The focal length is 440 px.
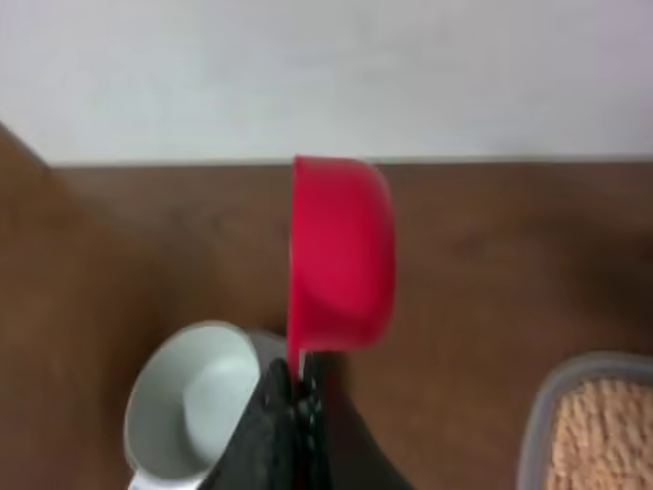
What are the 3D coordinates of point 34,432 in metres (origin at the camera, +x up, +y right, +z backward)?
(-0.214, -0.334, -0.473)

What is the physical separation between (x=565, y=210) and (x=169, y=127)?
0.51 m

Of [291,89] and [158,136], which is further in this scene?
[158,136]

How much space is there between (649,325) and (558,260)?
0.07 metres

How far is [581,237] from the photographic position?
1.228ft

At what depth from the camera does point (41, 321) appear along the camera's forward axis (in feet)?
1.95

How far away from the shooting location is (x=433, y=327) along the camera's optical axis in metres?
0.38

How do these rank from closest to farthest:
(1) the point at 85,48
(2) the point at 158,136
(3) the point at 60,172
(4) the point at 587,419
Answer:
(4) the point at 587,419 < (1) the point at 85,48 < (2) the point at 158,136 < (3) the point at 60,172

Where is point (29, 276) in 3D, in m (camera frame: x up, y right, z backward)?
(-0.053, -0.491, -0.683)

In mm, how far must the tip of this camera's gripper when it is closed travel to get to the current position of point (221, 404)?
293

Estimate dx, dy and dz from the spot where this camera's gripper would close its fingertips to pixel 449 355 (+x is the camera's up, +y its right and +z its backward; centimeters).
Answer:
(-5.3, 10.4, -26.2)

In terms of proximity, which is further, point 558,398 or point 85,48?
point 85,48

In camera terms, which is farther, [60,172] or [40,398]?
[60,172]

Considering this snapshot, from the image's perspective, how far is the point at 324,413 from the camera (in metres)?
0.07

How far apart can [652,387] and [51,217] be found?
879 mm

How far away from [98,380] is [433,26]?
496 millimetres

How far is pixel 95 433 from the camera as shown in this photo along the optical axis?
0.44 meters

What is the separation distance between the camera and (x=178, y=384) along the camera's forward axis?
0.37 m

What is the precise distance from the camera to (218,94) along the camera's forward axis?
53.1cm

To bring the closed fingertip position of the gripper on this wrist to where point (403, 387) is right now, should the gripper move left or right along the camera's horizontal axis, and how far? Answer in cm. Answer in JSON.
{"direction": "right", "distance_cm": 6.8}

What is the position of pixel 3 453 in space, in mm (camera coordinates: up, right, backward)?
(-241, -371, -472)

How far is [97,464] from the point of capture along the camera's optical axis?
41.7 centimetres

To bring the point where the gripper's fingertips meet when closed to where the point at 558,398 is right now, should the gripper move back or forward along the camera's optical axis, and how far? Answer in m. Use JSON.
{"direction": "forward", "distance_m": 0.157}

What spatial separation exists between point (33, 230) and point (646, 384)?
0.90m

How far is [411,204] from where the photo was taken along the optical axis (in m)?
0.46

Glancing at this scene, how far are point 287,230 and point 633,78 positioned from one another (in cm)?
33.6

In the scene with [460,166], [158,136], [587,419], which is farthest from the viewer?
[158,136]
